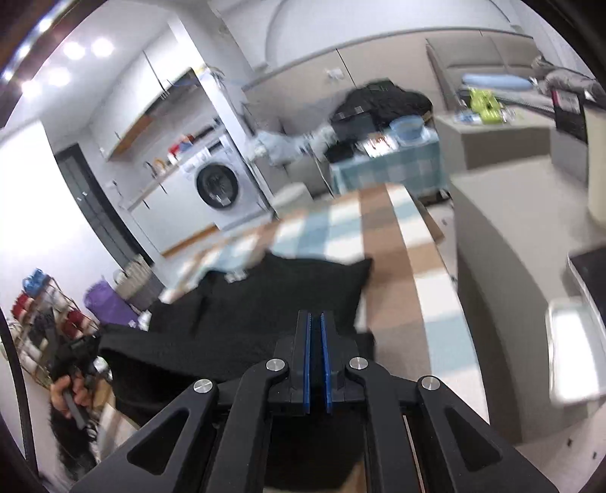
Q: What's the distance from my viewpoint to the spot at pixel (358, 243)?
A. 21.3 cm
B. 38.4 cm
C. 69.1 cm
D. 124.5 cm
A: B.
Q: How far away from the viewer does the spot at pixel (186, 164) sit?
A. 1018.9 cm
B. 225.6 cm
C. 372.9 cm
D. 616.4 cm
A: B.
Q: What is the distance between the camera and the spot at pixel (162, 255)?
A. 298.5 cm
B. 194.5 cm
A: A.
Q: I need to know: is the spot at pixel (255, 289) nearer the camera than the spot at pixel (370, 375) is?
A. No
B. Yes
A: A.
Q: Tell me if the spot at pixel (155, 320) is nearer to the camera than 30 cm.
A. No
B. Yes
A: A.
